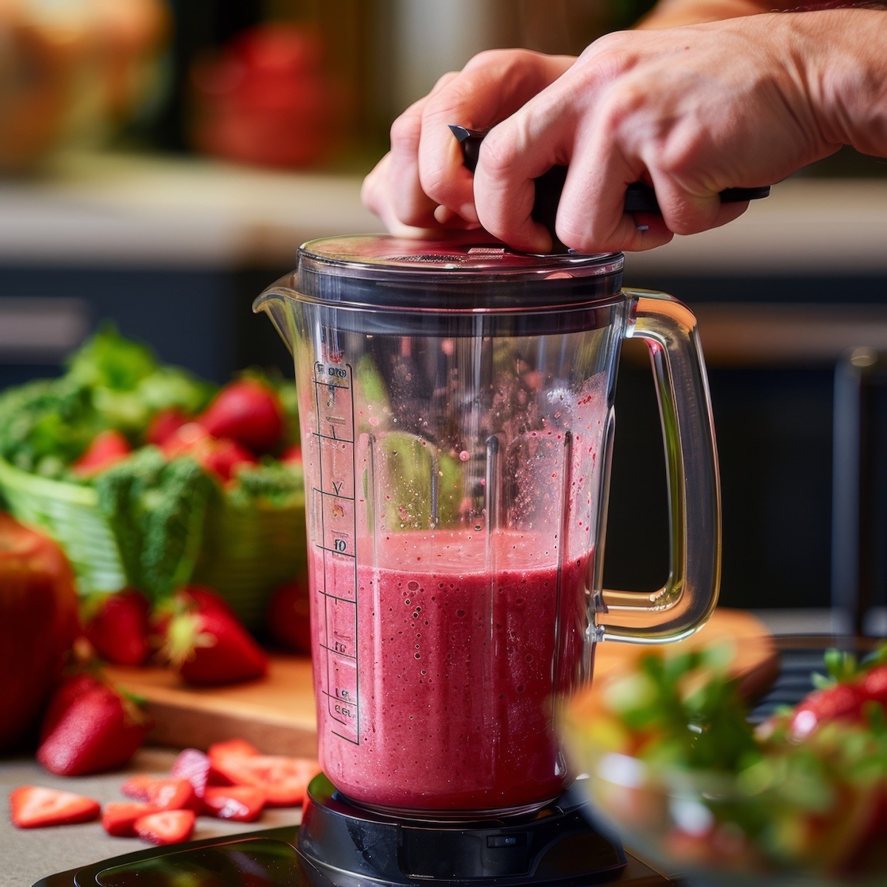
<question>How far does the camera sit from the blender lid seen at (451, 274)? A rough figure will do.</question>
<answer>The blender lid seen at (451, 274) sits about 723 mm away.</answer>
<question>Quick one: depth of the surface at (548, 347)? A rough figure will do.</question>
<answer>739 mm.</answer>
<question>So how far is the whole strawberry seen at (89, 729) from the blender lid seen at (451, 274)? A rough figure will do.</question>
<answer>I'd say 289 mm.</answer>
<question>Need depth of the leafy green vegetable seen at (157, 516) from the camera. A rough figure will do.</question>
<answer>Looks like 978 mm.</answer>
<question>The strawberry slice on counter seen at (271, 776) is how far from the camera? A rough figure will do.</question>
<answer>Roughly 867 mm.</answer>
